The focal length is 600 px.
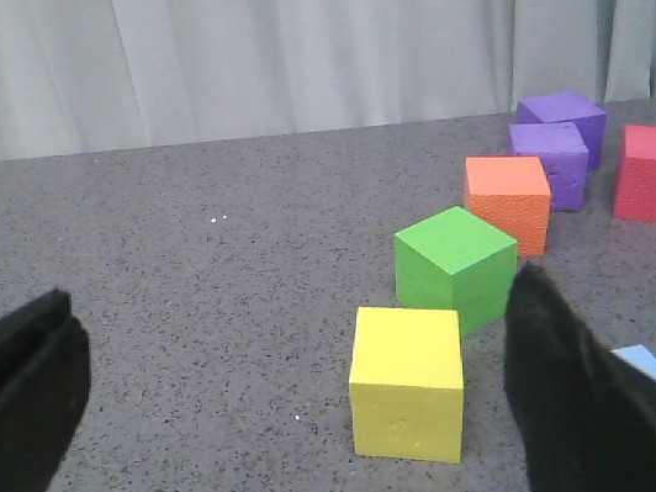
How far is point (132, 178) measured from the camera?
2.227ft

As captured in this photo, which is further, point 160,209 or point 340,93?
point 340,93

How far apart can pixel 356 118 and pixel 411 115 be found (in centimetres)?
6.6

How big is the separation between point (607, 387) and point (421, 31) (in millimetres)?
648

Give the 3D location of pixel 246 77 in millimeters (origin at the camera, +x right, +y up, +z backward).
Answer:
(-96, 198, -697)

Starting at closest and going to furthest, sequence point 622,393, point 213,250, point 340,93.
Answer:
1. point 622,393
2. point 213,250
3. point 340,93

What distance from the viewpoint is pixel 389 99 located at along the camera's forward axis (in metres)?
0.716

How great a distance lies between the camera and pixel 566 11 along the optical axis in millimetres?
652

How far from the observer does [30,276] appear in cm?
54.3

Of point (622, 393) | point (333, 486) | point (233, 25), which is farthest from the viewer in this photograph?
point (233, 25)

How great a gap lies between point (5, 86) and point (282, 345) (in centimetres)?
50.3

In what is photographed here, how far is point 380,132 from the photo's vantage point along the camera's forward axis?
2.352 feet

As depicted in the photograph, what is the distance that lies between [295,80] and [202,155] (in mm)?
141

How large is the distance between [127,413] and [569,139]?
0.416 metres

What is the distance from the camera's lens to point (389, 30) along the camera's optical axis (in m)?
0.668

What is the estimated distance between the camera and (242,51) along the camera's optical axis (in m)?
0.680

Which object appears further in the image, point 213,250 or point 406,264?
point 213,250

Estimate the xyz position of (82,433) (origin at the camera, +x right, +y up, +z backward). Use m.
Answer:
(-0.158, -0.120, -0.396)

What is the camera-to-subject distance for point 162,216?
0.607 m

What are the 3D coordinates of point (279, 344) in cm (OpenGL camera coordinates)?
(-3.6, -7.1, -44.5)

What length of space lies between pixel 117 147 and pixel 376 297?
1.425 ft

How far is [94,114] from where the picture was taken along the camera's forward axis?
2.353ft

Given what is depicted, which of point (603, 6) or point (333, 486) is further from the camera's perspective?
point (603, 6)
